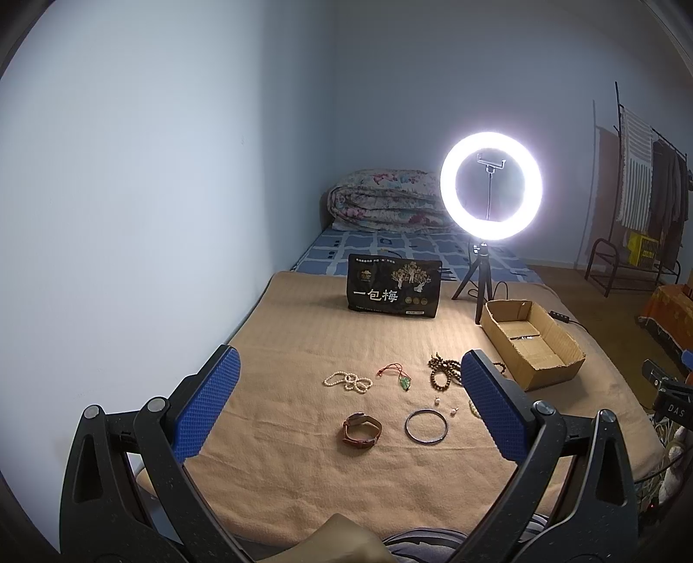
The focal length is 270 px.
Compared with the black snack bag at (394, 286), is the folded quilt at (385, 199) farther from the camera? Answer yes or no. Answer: Yes.
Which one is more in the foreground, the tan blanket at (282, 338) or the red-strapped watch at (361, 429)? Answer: The red-strapped watch.
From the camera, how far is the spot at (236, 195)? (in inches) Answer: About 23.0 inches.
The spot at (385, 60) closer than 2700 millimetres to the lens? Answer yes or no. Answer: Yes.
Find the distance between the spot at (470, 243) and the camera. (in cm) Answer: About 127.0 centimetres.
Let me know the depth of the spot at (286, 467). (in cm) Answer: About 30.2 centimetres.
